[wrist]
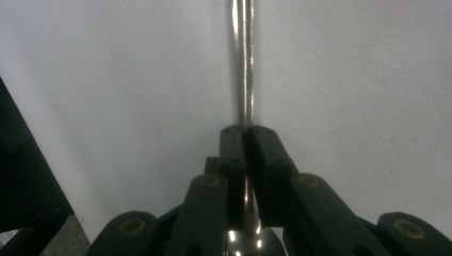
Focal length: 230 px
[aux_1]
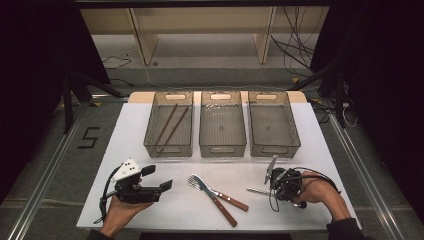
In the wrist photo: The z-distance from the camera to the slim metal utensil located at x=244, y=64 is 4.0 inches.
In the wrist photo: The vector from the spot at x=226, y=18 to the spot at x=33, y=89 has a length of 3.6 inches.
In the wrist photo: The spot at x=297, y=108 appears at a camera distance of 4.1 inches.
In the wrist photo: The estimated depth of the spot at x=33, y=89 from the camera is 4.1 inches.
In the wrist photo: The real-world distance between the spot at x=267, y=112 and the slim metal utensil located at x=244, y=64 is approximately 0.9 inches.
